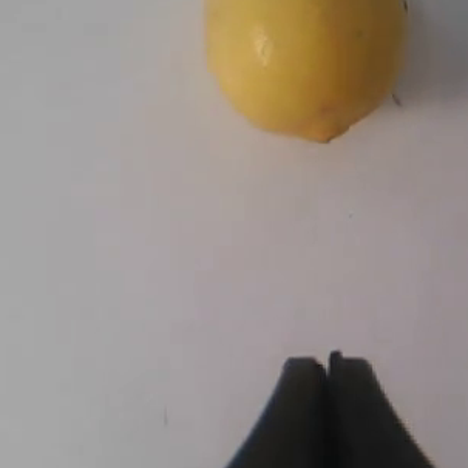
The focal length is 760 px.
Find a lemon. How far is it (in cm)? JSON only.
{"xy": [305, 17], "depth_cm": 19.5}
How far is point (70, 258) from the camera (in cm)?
23.7
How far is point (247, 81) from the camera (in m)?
0.196
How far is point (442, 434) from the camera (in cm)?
24.4
